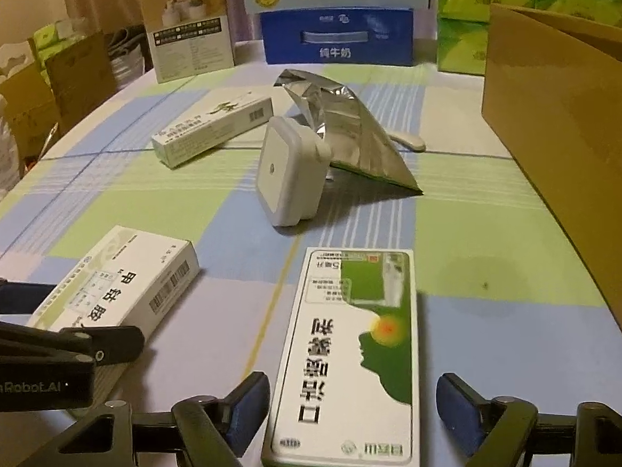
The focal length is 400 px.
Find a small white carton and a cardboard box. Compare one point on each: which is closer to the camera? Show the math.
Small white carton: pixel (133, 275), depth ≈ 19.9 cm
Cardboard box: pixel (343, 422), depth ≈ 12.1 cm
Depths: 12.1 < 19.9
Closer to the camera: cardboard box
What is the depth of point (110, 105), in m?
0.488
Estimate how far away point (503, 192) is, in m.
0.288
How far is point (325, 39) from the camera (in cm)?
48.9
